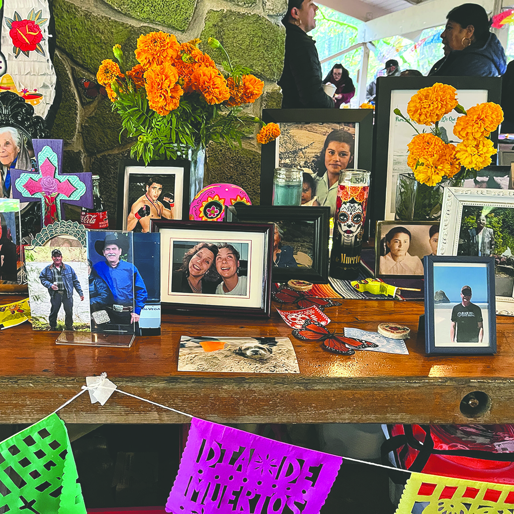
In camera coordinates, the glass candle holder at [350, 224] has a depth of 122.5 centimetres.
Comparing the orange marigold bouquet at [180, 97] with the wooden framed photograph at [404, 133], the nearer to the camera is the orange marigold bouquet.
As far as I can tell, the photo of man in cowboy hat at [120, 280] is 101.9 centimetres from the camera.
The picture puts the spot at [449, 346] at a depth of 99.7 centimetres.
